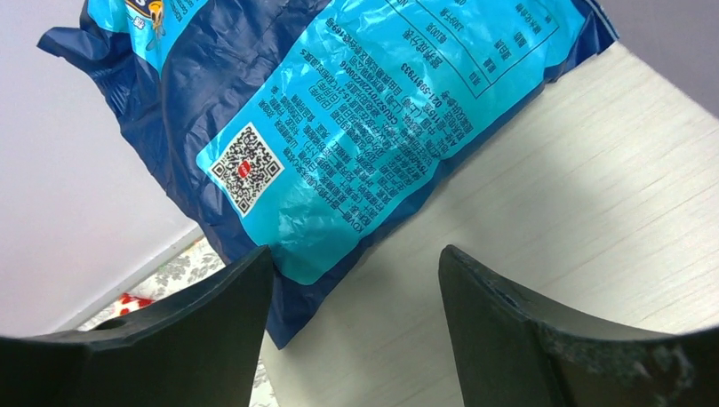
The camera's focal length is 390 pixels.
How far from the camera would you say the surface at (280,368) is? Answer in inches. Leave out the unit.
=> 6.5
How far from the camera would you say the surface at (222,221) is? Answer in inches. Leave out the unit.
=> 6.5
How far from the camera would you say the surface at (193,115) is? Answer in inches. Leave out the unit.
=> 6.5
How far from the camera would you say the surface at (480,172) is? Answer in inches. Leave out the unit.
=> 6.2
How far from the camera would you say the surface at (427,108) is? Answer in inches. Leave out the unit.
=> 5.5
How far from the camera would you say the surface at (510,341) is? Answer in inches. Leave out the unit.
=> 3.1
